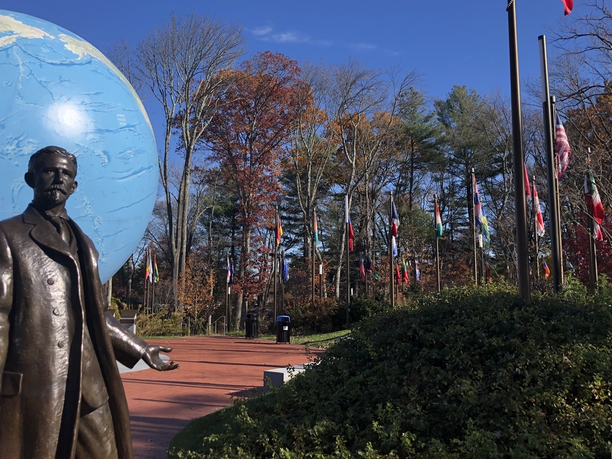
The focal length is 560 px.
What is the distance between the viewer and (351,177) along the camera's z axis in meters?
33.0

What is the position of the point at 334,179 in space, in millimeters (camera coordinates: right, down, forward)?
(2119, -3828, 42722)

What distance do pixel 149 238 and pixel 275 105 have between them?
15341 millimetres

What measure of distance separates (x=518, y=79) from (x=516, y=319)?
13.5 feet

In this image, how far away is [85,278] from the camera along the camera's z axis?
119 inches

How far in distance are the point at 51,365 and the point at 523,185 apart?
315 inches

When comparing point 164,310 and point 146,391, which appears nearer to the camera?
point 146,391

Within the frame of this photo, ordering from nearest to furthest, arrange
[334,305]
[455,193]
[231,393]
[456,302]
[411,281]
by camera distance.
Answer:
[456,302]
[231,393]
[334,305]
[411,281]
[455,193]

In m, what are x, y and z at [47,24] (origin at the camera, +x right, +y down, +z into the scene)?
(-4.54, -3.61, 9.64)

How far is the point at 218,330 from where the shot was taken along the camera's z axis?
123 ft

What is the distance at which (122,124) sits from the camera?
9.55m

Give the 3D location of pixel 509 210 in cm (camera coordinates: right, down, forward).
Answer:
(1357, -131, 3806)

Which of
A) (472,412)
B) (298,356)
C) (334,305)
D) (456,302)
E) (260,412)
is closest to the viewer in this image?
(472,412)

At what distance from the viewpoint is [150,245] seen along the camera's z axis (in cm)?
4163

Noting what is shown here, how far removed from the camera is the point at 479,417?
18.7ft

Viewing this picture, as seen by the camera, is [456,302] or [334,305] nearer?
[456,302]

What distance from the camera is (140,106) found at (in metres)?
10.5

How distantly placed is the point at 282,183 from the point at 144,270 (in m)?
13.9

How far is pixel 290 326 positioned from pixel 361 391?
1665cm

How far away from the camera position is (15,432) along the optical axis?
2.70m

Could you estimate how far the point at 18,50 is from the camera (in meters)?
8.70

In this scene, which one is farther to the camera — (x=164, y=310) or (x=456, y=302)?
(x=164, y=310)

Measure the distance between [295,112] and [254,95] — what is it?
2.82 metres
